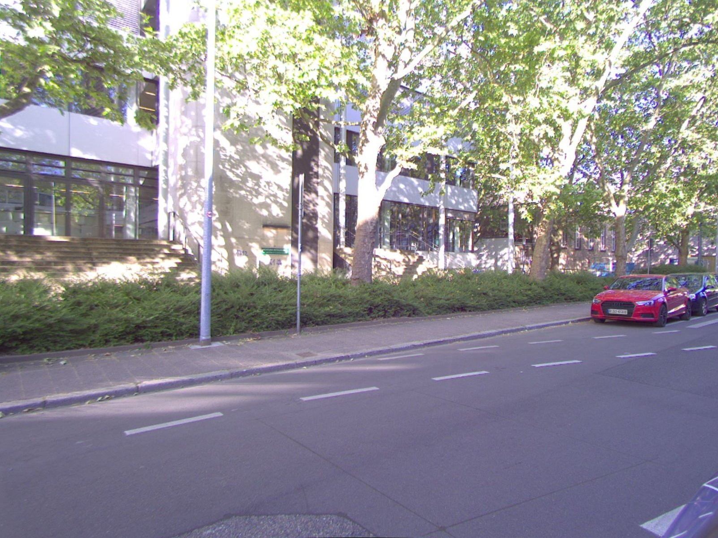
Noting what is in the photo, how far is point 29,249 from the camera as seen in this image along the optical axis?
1281 centimetres

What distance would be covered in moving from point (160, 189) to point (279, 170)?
4.58 meters

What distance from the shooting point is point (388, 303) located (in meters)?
11.2

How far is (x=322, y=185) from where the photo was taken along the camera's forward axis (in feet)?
64.0

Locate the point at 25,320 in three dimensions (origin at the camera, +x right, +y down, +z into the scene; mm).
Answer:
(-4864, 726, 6510)

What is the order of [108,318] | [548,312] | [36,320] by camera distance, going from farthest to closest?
1. [548,312]
2. [108,318]
3. [36,320]

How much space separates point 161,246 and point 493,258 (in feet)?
114

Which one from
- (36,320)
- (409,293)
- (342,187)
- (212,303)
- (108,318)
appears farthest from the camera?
(342,187)

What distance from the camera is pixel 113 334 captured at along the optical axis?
736cm

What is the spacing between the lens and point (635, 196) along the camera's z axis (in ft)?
78.4

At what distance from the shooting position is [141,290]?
28.8 ft

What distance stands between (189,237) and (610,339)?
13.9 meters

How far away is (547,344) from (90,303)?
8.57 metres

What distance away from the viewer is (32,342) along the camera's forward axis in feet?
22.1

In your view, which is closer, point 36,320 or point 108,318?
point 36,320

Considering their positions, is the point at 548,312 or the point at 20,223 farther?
the point at 20,223

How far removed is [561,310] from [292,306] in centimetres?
983

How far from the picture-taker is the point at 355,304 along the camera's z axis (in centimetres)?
1065

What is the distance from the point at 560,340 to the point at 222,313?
7097mm

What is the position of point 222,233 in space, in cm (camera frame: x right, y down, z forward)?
(-512, -128, 1672)

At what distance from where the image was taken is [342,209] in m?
21.4

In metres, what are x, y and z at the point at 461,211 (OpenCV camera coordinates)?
(7.79, -4.19, 33.65)

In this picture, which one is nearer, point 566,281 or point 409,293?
point 409,293
